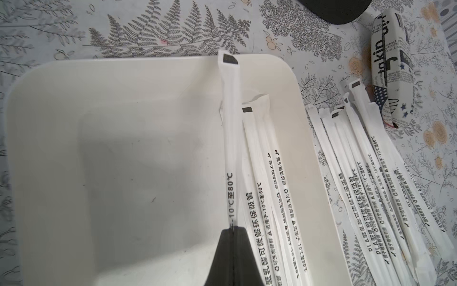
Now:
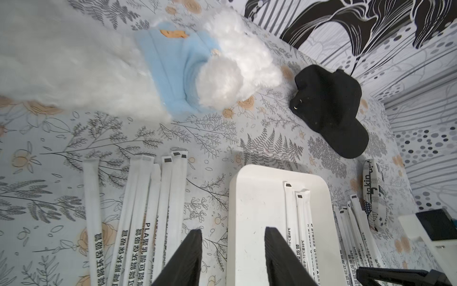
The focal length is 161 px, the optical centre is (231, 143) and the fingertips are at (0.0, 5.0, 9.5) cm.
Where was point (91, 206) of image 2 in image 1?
out of view
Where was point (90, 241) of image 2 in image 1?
out of view
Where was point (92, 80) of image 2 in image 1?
out of view
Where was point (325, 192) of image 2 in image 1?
[291, 84]
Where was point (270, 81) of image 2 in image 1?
out of view
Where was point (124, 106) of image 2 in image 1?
out of view
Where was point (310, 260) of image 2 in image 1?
[278, 209]
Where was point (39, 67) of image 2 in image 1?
out of view
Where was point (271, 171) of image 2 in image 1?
[154, 66]
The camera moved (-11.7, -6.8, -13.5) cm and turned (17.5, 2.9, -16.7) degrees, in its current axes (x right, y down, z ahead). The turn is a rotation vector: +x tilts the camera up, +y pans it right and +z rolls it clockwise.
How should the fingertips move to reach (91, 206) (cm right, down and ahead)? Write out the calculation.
Match in image 1: out of view, so can't triangulate
Depth: about 17.1 cm
Right of the camera: about -14.8 cm
Down from the camera: about 6.2 cm
From the fingertips = (right, down, depth) - fingertips = (-14.8, 6.2, 17.1) - (0.0, 5.0, 9.5) = (-14.8, 1.2, 7.6) cm
If I closed now, would that point be between the fingertips? no
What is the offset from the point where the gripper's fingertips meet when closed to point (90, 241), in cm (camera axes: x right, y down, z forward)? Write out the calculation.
Match in image 1: out of view, so can't triangulate
Depth: about 16.2 cm
Right of the camera: about -14.2 cm
Down from the camera: about 9.2 cm
From the fingertips = (right, down, depth) - fingertips = (-14.2, 9.2, 16.2) - (0.0, 5.0, 9.5) = (-14.2, 4.2, 6.7) cm
If I closed now, would that point be between the fingertips? no
